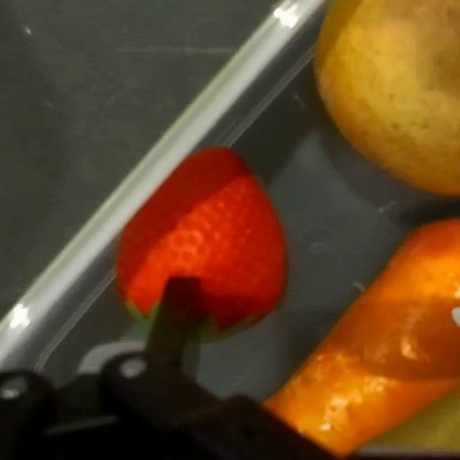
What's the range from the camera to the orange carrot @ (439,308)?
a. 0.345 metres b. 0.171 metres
b.

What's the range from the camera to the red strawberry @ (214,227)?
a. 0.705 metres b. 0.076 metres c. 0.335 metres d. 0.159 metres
d.

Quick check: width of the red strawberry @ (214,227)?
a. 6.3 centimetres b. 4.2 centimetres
b.

